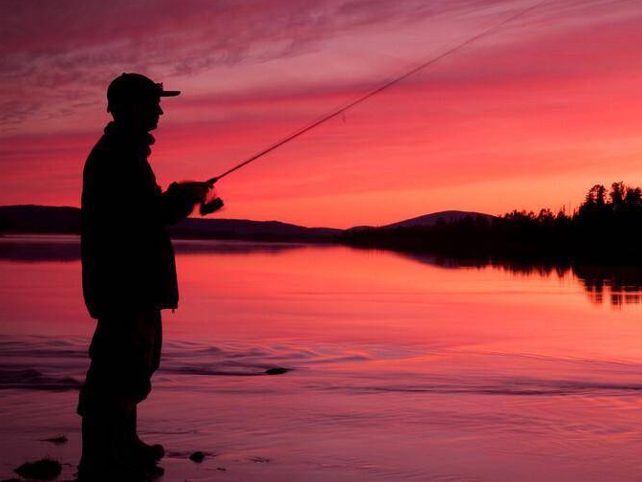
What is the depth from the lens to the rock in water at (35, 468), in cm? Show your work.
Opposite edges: (14, 469), (62, 469)
Physical span across the line of sight: about 28.2 cm
Apparent span = 62 - 14 = 48 px
Focal length: about 860 px
Depth = focal length * physical span / apparent span = 860 * 28.2 / 48 = 505.2 cm
